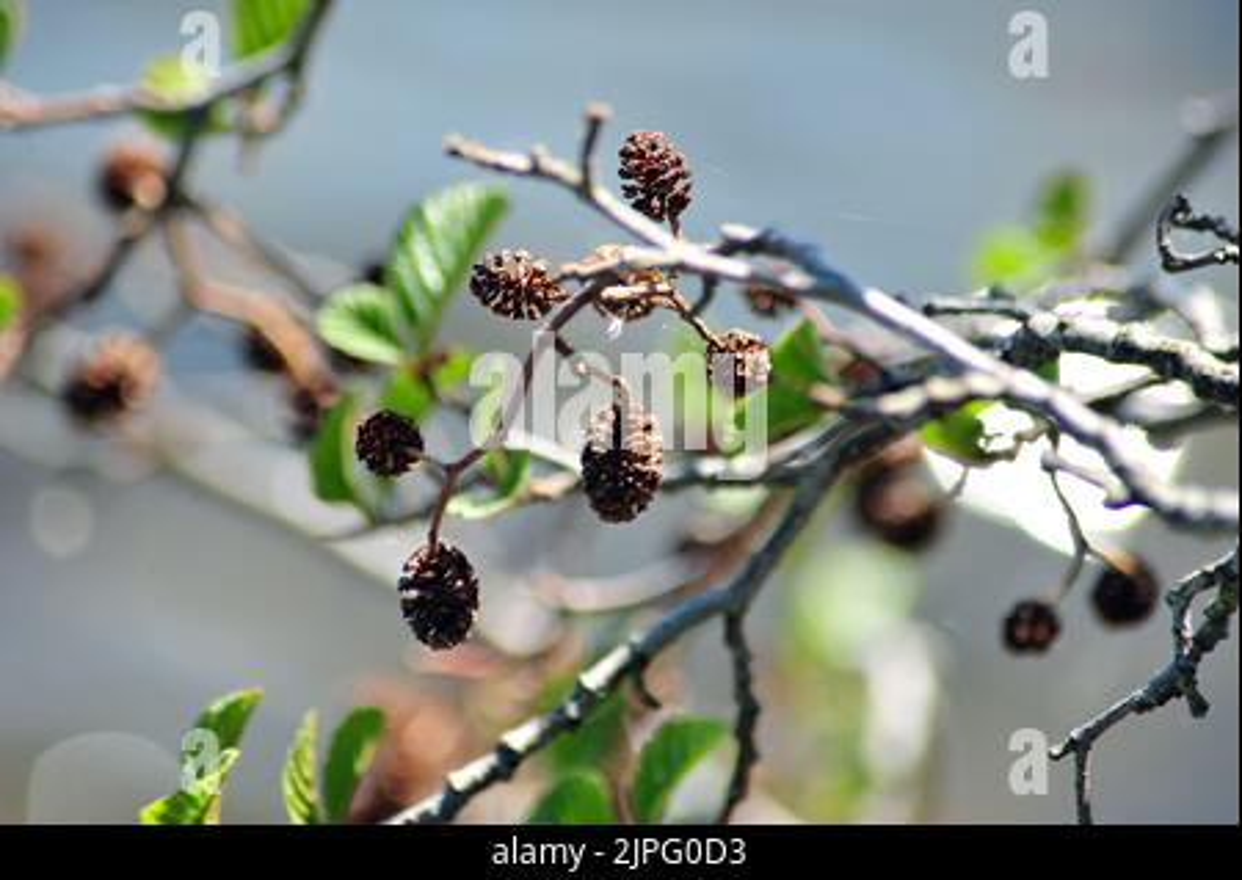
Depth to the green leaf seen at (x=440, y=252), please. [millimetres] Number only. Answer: 466
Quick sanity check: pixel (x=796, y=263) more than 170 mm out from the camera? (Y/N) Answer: Y
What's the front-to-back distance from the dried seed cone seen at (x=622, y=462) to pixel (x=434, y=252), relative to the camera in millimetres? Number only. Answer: 77
